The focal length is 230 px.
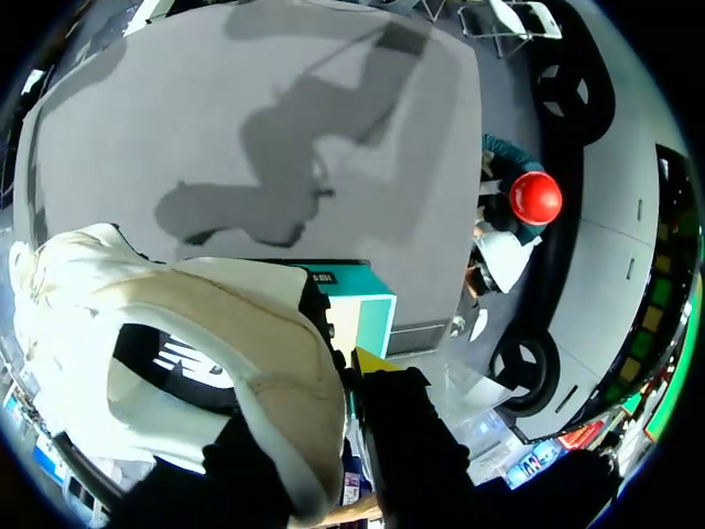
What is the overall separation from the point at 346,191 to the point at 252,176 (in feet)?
0.568

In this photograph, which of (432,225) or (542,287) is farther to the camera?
(542,287)

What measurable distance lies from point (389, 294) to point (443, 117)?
0.402 metres

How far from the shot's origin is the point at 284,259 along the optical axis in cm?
43.2

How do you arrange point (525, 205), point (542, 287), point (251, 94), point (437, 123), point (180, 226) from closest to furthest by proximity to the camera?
point (251, 94)
point (180, 226)
point (437, 123)
point (525, 205)
point (542, 287)

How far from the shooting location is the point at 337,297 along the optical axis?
0.323 m

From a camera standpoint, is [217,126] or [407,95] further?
[407,95]

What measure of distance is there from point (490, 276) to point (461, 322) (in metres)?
0.262

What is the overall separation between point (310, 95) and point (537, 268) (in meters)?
2.349

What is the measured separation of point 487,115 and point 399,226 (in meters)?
1.488

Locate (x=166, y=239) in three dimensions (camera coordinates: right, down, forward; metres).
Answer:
(-0.349, -0.045, 0.364)

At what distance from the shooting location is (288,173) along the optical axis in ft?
1.264

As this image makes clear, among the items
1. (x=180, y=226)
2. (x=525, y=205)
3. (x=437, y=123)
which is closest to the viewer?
(x=180, y=226)

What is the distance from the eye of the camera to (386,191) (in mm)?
433

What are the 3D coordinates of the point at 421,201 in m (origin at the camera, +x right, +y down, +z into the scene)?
(0.162, -0.127, 0.455)

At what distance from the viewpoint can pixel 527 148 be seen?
1299 millimetres

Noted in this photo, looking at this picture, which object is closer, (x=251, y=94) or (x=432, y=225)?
(x=251, y=94)

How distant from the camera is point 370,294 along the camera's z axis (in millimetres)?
338

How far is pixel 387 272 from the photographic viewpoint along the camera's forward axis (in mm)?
489

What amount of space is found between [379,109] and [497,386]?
607 mm

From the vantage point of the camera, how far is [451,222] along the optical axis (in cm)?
48.7

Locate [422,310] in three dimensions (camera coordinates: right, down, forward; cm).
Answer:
(19.5, 11.9, 54.6)

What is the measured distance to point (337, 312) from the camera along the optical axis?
488mm
